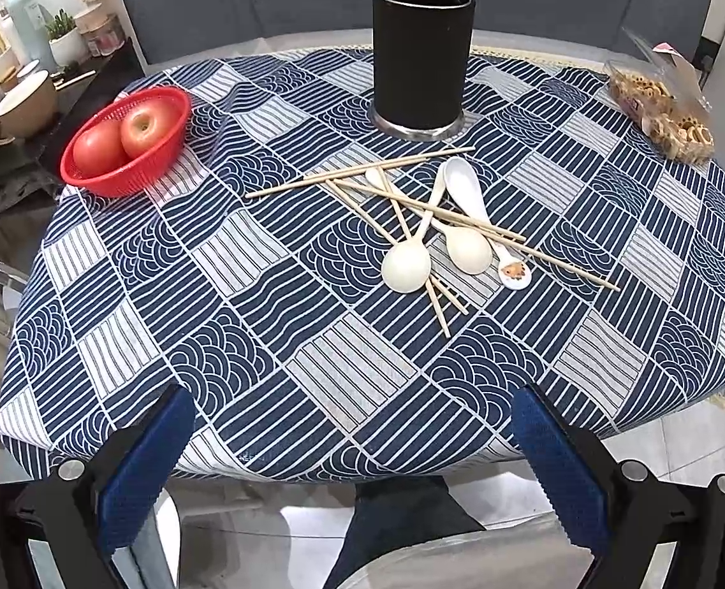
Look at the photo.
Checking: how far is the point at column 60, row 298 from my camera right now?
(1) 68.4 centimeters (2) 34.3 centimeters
2

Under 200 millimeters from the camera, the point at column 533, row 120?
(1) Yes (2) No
2

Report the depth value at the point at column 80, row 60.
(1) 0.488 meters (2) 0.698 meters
1

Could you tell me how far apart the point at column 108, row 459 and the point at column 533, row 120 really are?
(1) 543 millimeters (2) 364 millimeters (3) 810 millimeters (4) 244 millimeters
1

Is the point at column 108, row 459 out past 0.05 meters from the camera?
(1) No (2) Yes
2

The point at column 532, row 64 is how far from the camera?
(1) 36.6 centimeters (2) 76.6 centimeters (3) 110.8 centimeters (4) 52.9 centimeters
4

